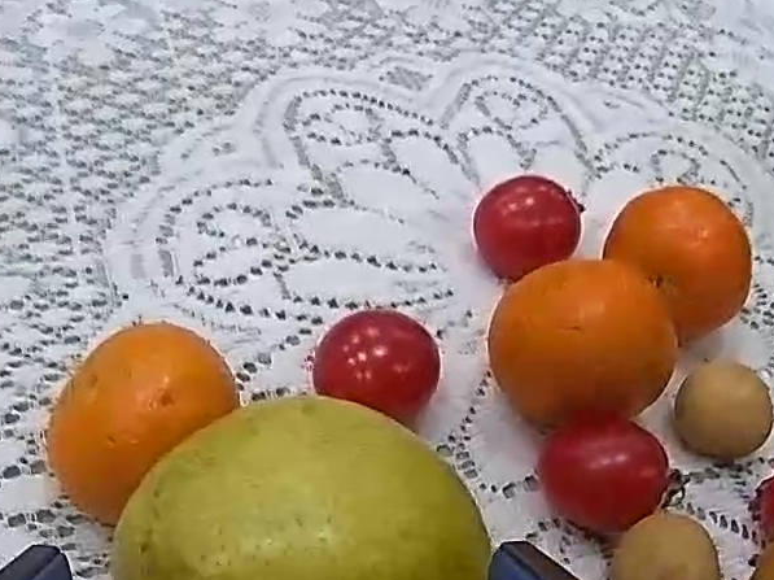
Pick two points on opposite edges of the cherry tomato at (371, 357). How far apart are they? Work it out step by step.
Physical size ≈ 3.0 cm
Opposite edges: (321, 340), (437, 380)
Apparent size = √((437 - 321)² + (380 - 340)²) = 123 px
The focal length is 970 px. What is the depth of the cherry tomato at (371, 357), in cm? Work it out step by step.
Depth = focal length × physical size / apparent size = 970 × 3.0 / 123 = 23.7 cm
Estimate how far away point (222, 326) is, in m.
0.261
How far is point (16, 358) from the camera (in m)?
0.249
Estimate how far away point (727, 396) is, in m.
0.227
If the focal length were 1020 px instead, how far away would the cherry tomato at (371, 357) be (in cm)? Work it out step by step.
Depth = focal length × physical size / apparent size = 1020 × 3.0 / 123 = 24.9 cm
